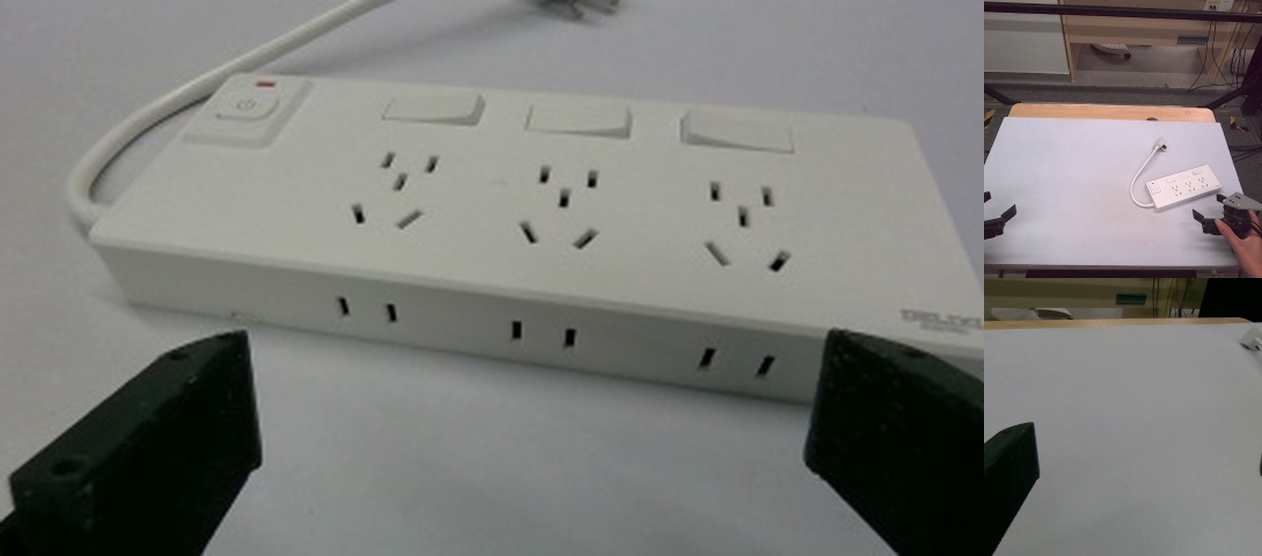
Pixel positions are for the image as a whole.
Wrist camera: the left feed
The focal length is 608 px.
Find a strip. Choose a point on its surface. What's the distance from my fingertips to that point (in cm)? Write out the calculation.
Where the fingertips would meet: pixel (523, 348), depth ≈ 11.2 cm
Strip: pixel (555, 230), depth ≈ 14.9 cm
Ahead = object depth − fingertip depth = 14.9 − 11.2 = 3.7 cm
Right of the fingertips ≈ 1.1 cm
Down from the fingertips ≈ -2.7 cm
Straight-line distance = √(ahead² + right² + down²) = √(3.7² + 1.1² + (-2.7)²) = 4.7 cm
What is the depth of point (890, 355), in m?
0.079
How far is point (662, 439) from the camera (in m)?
0.138
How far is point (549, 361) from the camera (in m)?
0.150
